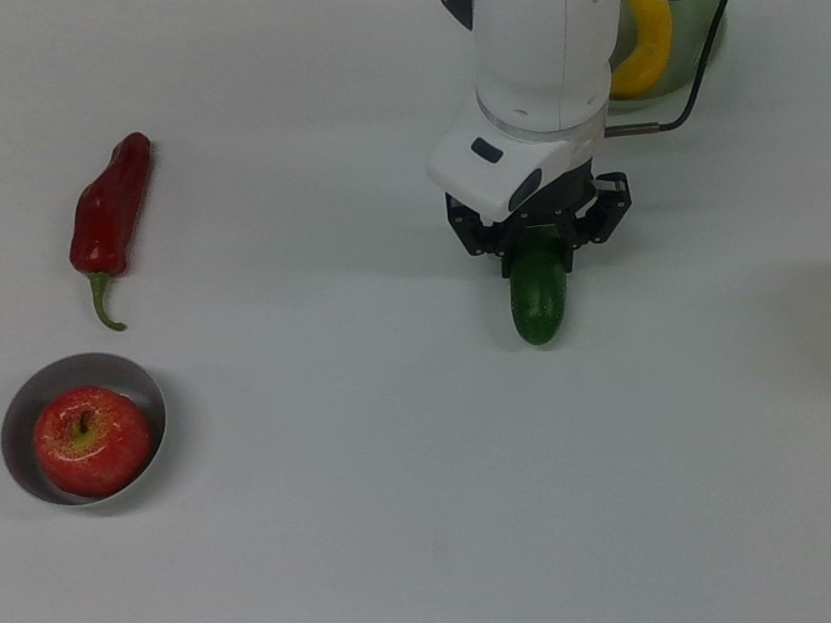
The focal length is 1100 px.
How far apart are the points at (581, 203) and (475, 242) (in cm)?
9.0
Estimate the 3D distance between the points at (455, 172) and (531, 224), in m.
0.147
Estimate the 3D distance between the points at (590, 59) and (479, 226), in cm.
24.8
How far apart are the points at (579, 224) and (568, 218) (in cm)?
5.2
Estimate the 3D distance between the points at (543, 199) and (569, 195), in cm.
2.0
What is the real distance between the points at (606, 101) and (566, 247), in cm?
19.4
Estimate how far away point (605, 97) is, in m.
0.694
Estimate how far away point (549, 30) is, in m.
0.612
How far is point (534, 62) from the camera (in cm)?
63.3
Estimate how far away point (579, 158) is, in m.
0.722
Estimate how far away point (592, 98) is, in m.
0.684
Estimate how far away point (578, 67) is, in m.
0.641
